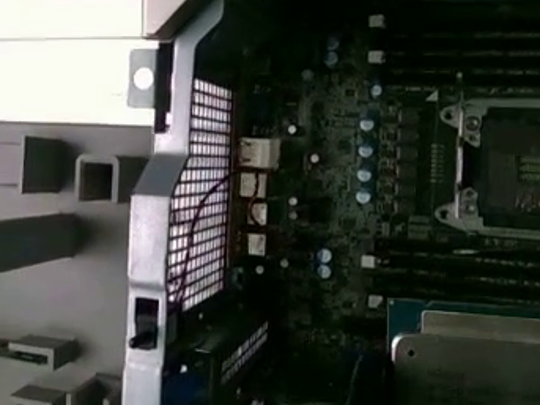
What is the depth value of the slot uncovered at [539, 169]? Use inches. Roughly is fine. ~11 inches.
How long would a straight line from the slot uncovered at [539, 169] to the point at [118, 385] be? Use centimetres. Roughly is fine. ~24 centimetres.
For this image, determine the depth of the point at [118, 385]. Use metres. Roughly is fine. ~0.35 metres.
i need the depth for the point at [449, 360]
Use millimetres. ~152 millimetres.
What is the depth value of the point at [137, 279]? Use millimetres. ~207 millimetres.
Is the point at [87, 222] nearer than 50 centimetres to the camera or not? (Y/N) Y.
